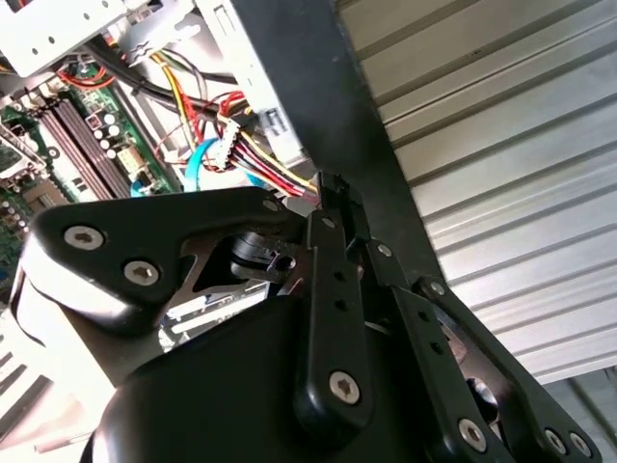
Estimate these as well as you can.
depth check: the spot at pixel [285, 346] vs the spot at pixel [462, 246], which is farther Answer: The spot at pixel [462, 246]
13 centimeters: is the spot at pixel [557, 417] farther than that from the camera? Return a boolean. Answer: False
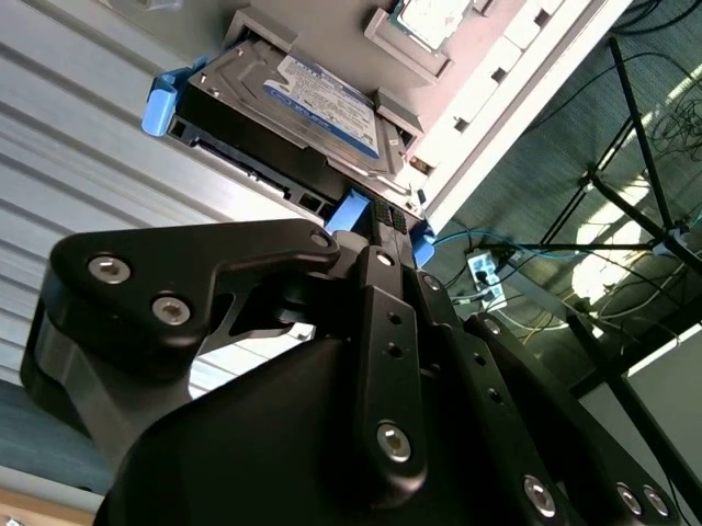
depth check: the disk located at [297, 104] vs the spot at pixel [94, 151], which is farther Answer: The spot at pixel [94, 151]
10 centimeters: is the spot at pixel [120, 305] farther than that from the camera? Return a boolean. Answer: False
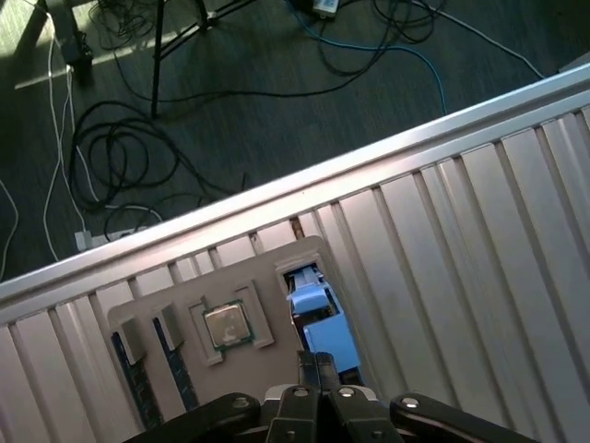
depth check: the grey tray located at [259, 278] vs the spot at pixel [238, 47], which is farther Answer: The spot at pixel [238, 47]
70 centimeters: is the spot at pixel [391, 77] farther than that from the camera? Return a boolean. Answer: True
